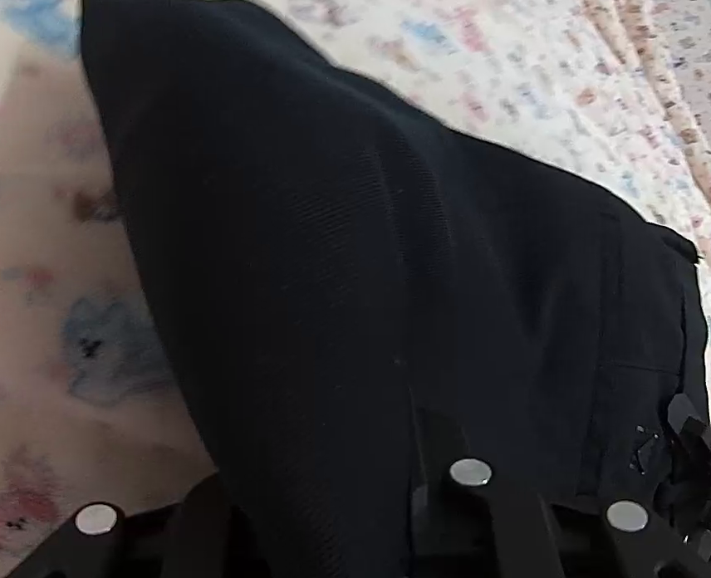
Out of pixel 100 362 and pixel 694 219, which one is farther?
pixel 694 219

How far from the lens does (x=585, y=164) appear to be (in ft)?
1.52

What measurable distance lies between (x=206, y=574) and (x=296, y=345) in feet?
0.13

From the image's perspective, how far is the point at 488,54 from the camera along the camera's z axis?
0.38 metres

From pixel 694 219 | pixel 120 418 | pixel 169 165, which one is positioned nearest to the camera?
pixel 169 165

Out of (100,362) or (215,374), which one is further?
(100,362)

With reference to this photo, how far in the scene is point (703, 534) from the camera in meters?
0.24

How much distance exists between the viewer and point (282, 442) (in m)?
0.08

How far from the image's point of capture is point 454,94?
0.33 m

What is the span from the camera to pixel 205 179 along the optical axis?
94 mm

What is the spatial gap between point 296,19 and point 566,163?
0.28 meters

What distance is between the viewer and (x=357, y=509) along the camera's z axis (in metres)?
0.08

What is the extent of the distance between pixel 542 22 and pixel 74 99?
24.19 inches

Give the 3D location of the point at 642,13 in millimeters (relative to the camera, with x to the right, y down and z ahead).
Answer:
(651, -611, 898)

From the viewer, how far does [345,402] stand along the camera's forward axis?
0.277 feet

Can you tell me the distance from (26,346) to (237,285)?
81 mm

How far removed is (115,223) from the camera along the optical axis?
5.94 inches

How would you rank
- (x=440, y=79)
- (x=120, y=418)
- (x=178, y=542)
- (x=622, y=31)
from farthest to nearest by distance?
(x=622, y=31) → (x=440, y=79) → (x=120, y=418) → (x=178, y=542)

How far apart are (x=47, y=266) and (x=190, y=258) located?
7.3 cm

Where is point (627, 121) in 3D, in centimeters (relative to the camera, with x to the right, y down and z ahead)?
(39.7, -23.8, 64.1)

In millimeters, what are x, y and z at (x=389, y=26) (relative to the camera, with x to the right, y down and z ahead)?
(22, -172, 305)

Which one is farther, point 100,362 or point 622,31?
point 622,31

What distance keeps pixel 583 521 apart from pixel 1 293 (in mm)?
149
